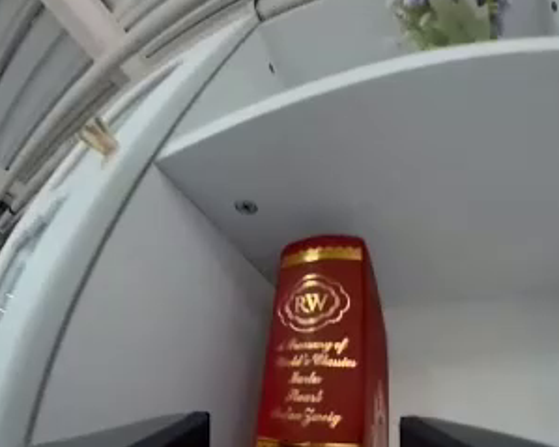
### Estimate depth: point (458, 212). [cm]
16.7 centimeters

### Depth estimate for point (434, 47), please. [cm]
25.5 centimeters

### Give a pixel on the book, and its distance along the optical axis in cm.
(316, 356), 12.4 centimeters

